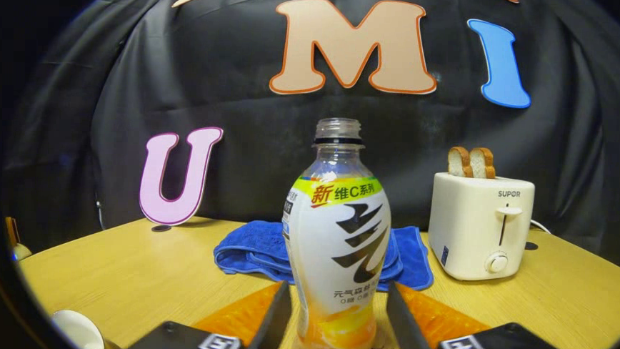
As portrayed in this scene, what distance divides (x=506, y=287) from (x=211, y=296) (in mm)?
410

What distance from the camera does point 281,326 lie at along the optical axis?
0.106 m

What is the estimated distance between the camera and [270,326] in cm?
9.0

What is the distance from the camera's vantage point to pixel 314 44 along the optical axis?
45.4 centimetres

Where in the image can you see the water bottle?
(338, 247)

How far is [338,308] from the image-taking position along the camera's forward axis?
10.9 cm

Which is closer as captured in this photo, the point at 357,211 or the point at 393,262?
the point at 357,211

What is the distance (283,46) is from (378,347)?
0.639 metres

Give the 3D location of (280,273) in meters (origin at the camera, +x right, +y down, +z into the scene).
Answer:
(-0.047, 0.159, 0.297)

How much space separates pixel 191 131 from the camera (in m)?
0.559

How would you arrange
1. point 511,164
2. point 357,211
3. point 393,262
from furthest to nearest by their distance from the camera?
1. point 511,164
2. point 393,262
3. point 357,211

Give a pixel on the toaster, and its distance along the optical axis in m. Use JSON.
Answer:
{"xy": [481, 225], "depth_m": 0.216}

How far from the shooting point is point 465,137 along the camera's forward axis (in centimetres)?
40.7

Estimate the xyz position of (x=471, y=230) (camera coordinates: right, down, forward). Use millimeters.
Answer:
(202, 79, 225)

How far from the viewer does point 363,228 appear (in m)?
0.102

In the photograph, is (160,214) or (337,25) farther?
(160,214)

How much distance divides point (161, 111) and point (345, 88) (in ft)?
1.844

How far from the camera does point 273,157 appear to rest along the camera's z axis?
0.522 meters

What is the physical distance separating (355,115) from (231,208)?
404 mm
